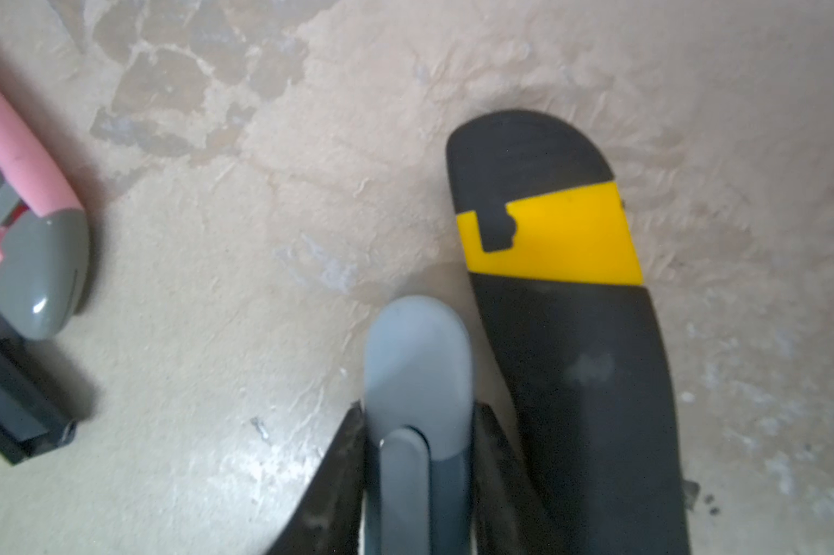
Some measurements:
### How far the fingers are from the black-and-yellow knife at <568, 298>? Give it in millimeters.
51

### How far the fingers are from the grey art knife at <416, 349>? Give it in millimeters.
24

